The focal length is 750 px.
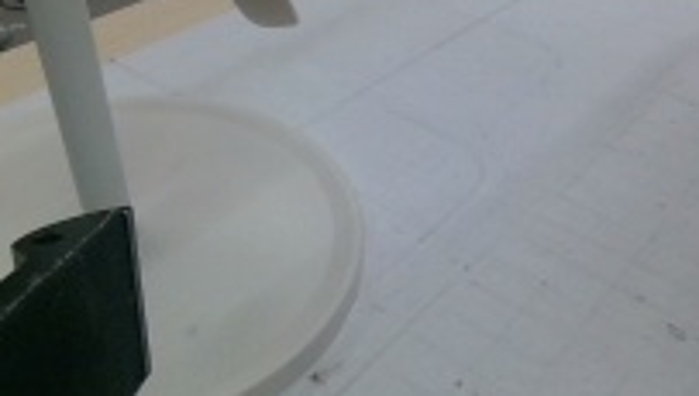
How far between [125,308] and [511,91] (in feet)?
1.259

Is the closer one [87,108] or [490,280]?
[87,108]

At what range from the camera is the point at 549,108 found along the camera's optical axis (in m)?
0.428

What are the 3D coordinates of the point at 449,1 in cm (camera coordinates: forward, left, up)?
(53.7, -7.3, 14.2)

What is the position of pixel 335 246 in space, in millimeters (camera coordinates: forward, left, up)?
(318, 5, -20)

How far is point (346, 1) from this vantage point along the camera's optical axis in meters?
0.530

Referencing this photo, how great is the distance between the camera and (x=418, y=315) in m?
0.302

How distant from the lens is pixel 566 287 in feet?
1.037

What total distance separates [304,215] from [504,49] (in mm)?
217

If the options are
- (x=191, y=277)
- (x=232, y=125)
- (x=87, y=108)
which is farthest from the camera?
(x=232, y=125)

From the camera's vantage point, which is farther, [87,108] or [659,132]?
[659,132]

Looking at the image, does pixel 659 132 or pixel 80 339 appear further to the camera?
pixel 659 132

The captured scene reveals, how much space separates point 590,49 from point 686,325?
241 millimetres

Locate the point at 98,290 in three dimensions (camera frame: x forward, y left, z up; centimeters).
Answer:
(8.3, 2.7, -1.0)

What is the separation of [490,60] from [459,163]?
0.115 metres

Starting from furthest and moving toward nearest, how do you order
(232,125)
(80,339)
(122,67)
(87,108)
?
(122,67) → (232,125) → (87,108) → (80,339)

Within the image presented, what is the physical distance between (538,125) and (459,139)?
0.161 feet

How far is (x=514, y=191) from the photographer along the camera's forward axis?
0.366m

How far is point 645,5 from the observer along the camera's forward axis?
0.550 m

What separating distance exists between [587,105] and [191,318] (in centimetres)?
26.7

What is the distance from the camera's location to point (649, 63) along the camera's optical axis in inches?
18.73

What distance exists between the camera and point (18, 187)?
342mm

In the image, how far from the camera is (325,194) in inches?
13.59
